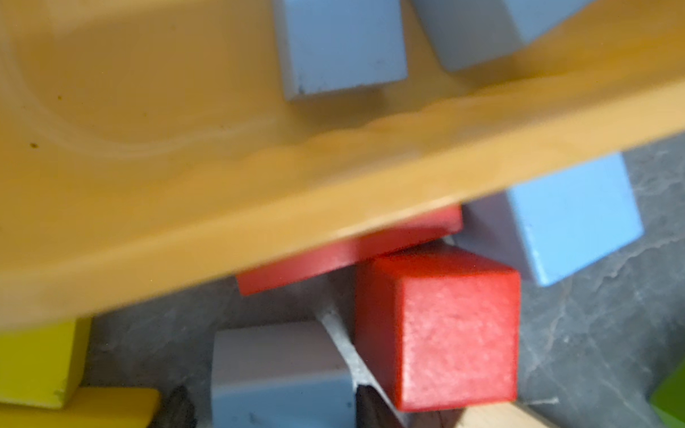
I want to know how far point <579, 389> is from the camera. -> 14.3 cm
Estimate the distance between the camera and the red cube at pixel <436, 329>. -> 9.2 cm
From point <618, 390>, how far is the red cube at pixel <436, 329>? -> 9.3 cm
